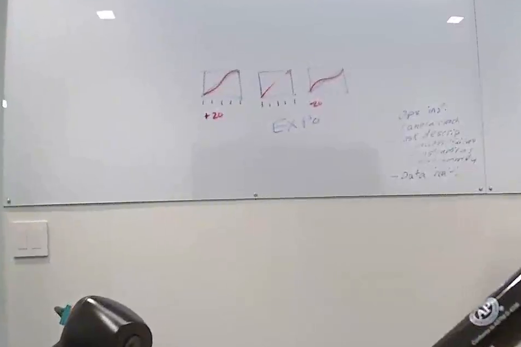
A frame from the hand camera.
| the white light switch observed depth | 70.7 in |
